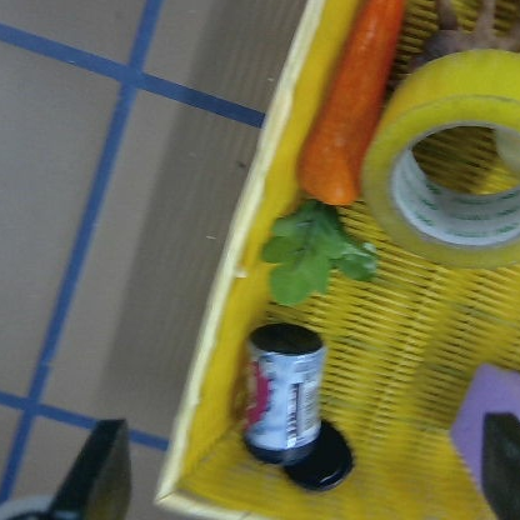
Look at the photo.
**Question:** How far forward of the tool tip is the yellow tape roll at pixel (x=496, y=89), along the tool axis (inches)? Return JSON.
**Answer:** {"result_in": 5.0}

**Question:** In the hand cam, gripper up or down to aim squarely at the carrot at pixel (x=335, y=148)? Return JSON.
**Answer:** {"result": "up"}

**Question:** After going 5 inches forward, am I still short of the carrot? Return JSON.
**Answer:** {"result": true}

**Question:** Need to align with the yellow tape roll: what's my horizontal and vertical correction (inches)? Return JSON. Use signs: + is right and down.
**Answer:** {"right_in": 3.9, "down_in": -4.2}

